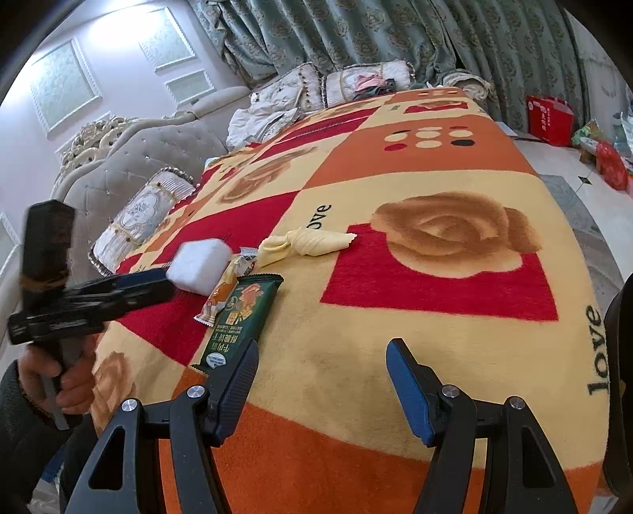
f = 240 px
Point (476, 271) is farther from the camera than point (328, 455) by 1.4 inches.
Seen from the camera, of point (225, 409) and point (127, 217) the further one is point (127, 217).
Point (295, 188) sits 13.2 inches from the camera.
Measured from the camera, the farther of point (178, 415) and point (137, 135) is point (137, 135).
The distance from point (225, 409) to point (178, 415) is 0.7 inches.
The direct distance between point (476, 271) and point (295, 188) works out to 10.8 inches.
